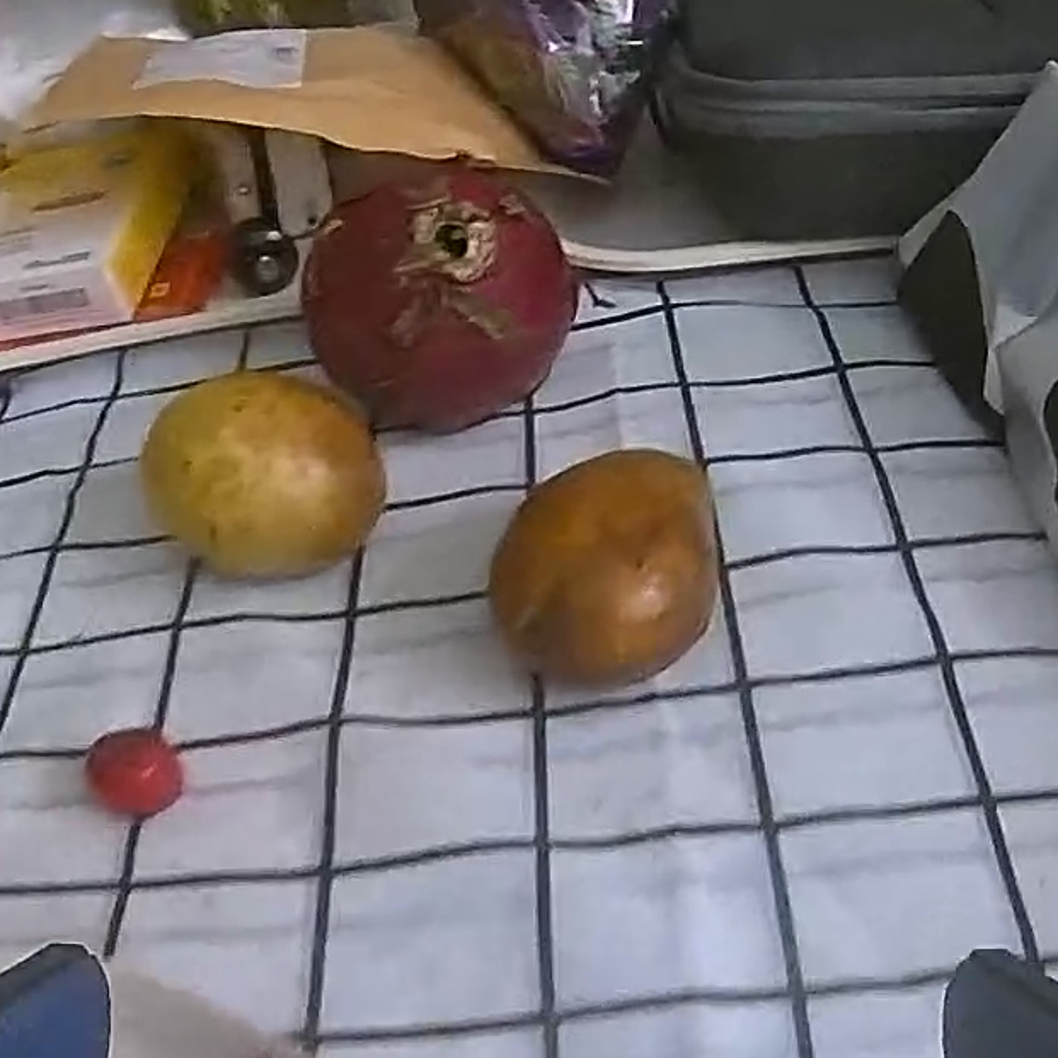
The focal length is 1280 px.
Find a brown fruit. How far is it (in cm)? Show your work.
Position in the image: (609, 559)
Edges: (491, 567), (716, 567)
Size in the image = 716 - 491 = 225 px
True size ≈ 4.9 cm
Distance = focal length * true size / size in the image = 1280 * 4.9 / 225 = 27.9 cm
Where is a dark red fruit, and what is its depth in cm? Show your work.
Position in the image: (438, 290)
Edges: (314, 345), (567, 257)
Size in the image = sqrt((567 - 314)^2 + (345 - 257)^2) = 268 px
True size ≈ 7.4 cm
Distance = focal length * true size / size in the image = 1280 * 7.4 / 268 = 35.3 cm
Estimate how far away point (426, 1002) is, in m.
0.238
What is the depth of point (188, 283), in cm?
44.5
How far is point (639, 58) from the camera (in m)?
0.414
